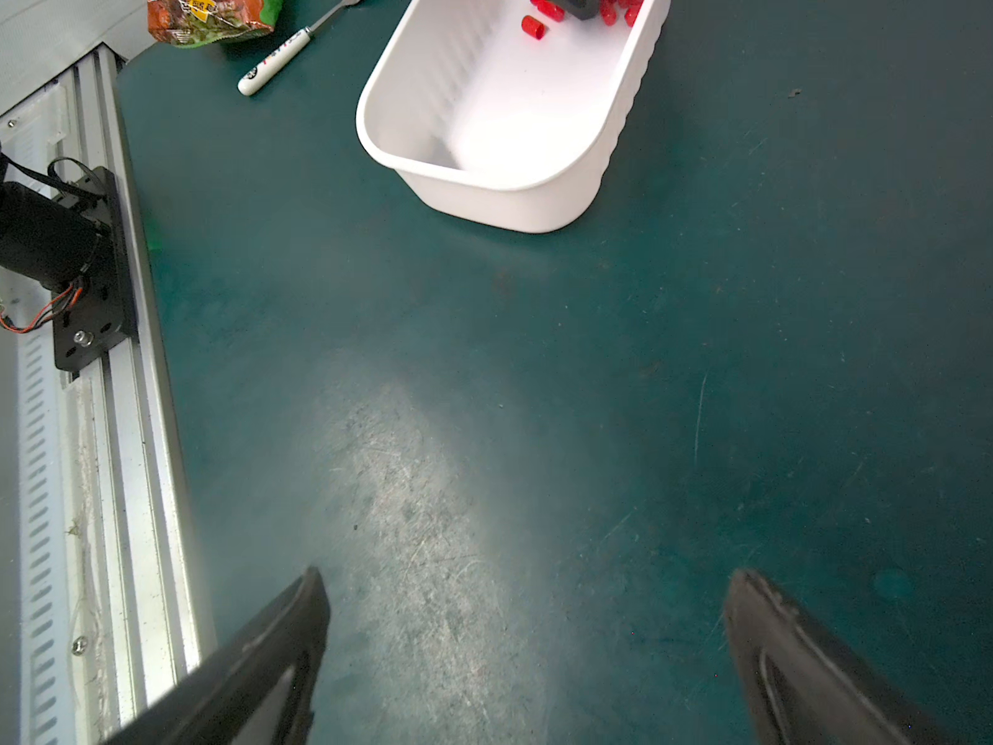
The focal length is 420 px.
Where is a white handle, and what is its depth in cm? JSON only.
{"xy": [259, 76], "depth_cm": 41.4}
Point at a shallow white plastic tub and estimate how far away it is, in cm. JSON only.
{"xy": [491, 112], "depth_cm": 34.0}
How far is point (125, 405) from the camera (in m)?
0.33
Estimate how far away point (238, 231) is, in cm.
36.7
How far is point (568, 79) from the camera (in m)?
0.33
